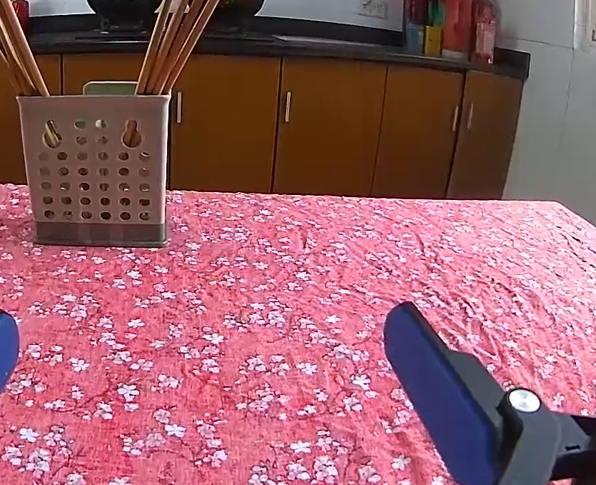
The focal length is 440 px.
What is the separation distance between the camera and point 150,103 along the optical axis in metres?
0.329

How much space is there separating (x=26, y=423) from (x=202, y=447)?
0.099 m

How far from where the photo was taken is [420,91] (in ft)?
5.356

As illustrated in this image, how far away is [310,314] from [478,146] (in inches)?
69.25

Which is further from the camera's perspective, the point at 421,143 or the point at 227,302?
the point at 421,143

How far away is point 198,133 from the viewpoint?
1.470m

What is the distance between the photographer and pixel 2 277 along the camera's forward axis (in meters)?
0.307

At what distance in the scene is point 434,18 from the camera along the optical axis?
1.901m

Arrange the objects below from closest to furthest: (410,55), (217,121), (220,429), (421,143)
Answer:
1. (220,429)
2. (217,121)
3. (410,55)
4. (421,143)

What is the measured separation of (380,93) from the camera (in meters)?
1.590

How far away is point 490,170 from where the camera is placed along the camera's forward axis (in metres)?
1.915

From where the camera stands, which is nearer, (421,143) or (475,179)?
(421,143)

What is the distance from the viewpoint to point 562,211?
63.9cm

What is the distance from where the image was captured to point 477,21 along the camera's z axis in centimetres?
171.8

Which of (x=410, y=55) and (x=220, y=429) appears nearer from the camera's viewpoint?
(x=220, y=429)

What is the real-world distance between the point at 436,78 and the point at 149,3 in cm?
115.6

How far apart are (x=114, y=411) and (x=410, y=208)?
1.478ft

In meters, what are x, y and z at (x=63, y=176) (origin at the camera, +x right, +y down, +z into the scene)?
(-0.203, -0.055, 0.341)

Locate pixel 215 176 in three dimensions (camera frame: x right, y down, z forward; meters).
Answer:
(-0.299, -0.238, 1.566)

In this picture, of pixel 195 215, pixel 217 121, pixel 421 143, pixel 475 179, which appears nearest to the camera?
pixel 195 215

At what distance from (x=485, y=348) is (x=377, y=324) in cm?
9.0

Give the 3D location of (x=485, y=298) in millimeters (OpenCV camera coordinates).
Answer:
(179, 56, 389)

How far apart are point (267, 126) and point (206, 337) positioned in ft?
4.337
